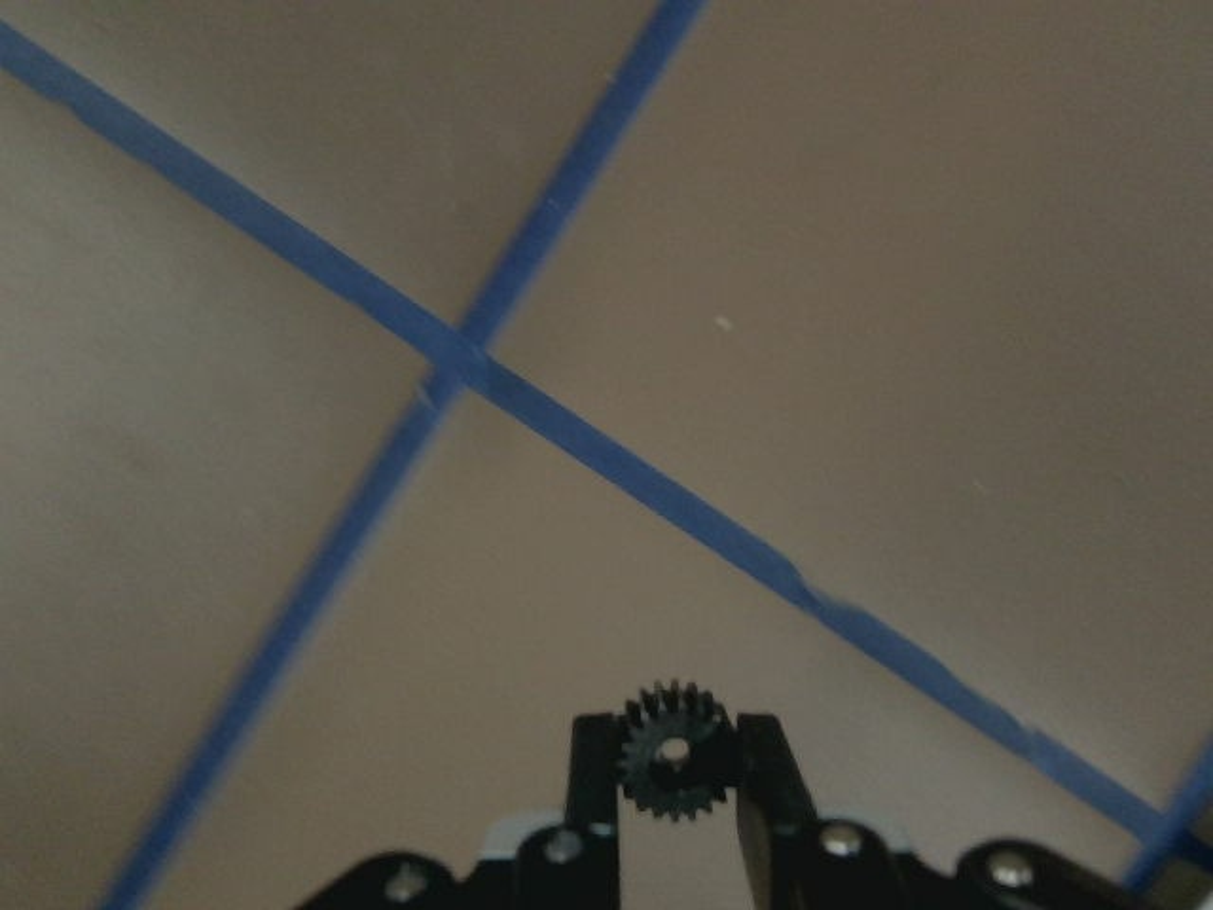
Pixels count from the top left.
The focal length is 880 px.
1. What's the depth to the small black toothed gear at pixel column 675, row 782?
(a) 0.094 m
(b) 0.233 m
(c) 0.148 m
c
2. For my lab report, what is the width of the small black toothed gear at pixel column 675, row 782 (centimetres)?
1.9 cm
